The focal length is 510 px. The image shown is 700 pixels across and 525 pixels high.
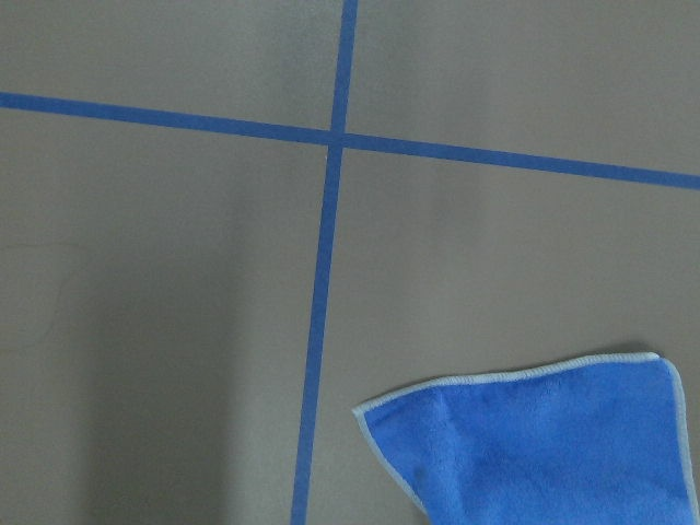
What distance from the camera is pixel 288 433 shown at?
1.104 feet

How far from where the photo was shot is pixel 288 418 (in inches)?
13.27

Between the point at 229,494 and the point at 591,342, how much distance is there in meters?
0.27

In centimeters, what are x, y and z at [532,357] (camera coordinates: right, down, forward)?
(12.7, 6.8, 35.5)

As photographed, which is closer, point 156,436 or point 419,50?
point 156,436

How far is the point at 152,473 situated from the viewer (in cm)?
32.8

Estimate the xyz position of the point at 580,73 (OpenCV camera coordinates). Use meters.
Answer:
(0.165, -0.135, 0.363)

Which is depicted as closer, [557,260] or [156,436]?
[156,436]

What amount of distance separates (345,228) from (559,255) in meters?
0.15

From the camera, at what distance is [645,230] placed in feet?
1.20

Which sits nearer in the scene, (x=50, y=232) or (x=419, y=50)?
(x=50, y=232)

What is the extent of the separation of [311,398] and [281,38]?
9.64 inches

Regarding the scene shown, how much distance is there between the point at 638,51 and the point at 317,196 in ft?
0.84

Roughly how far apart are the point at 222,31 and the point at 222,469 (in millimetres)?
293

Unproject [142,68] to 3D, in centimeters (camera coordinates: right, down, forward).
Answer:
(-13.9, -12.8, 33.6)

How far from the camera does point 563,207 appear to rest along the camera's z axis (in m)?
0.36

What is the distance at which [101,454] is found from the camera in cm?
32.5

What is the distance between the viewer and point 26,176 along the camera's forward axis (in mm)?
327

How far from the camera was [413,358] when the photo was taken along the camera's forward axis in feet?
1.14

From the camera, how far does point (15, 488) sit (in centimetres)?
32.0

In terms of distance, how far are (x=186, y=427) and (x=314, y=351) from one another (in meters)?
0.10
